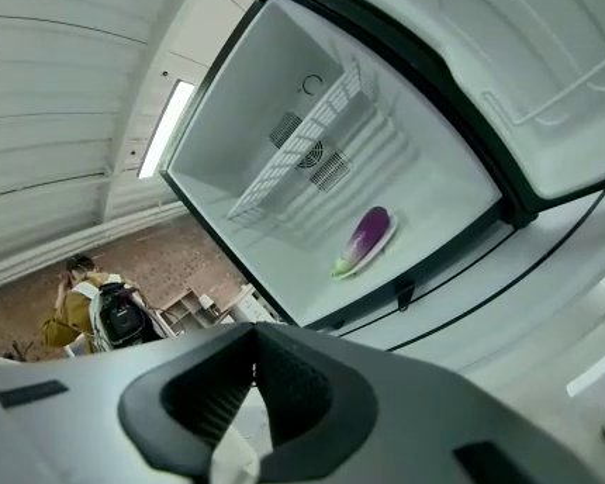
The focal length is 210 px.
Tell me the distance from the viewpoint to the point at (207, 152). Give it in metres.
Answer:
0.402 m.
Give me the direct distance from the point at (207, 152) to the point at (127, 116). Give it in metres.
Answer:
1.933 m.
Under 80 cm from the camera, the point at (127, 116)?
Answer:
No.
